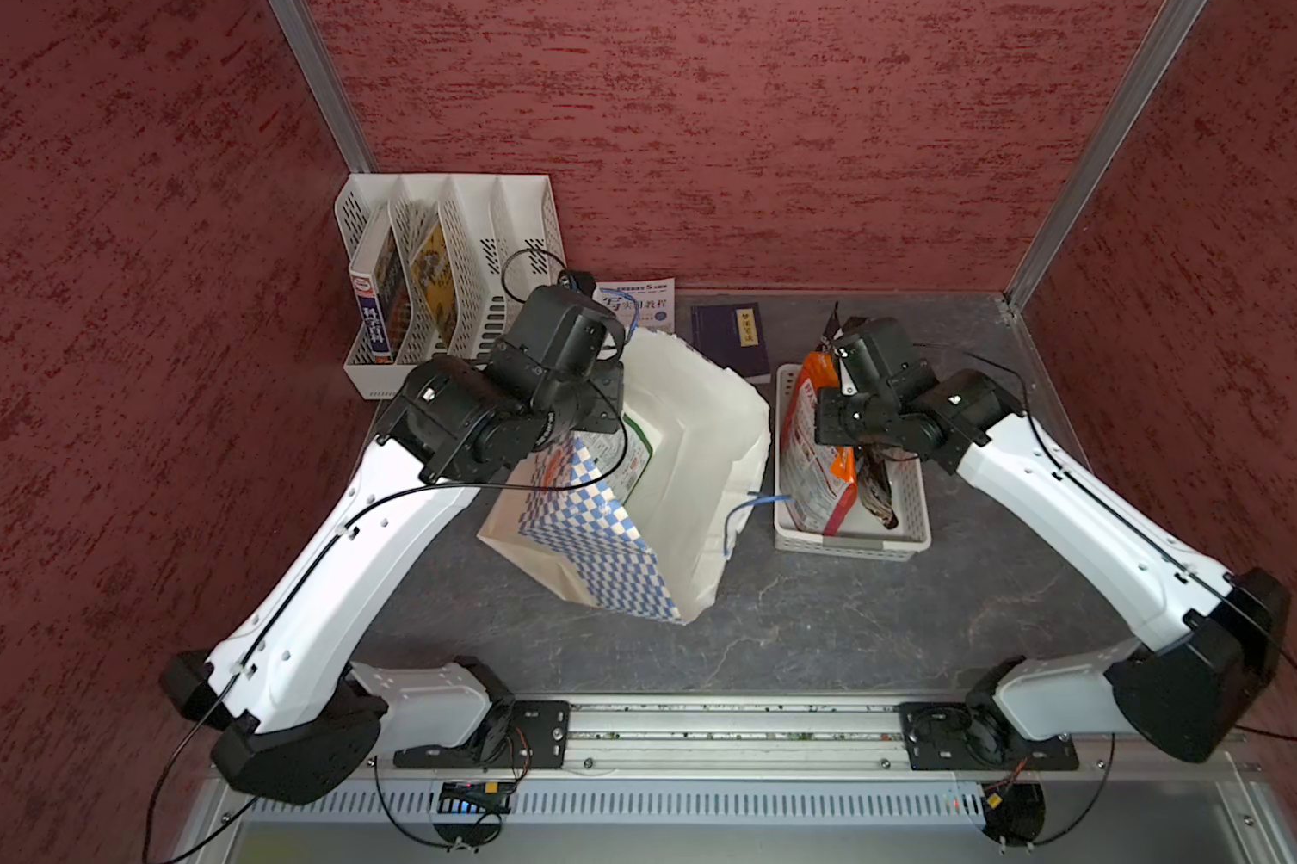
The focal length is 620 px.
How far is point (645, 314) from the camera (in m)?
1.176
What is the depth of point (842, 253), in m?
1.204
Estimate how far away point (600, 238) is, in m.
1.174
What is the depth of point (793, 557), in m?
0.899
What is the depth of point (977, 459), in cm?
50.8
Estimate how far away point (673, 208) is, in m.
1.114
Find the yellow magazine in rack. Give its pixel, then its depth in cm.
(431, 264), 100.0 cm
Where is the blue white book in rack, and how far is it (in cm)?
(375, 324), 98.9 cm
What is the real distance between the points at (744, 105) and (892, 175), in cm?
29.0
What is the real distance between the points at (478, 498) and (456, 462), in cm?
5.5
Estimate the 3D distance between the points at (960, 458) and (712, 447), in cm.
42.8
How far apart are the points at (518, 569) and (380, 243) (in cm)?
53.6
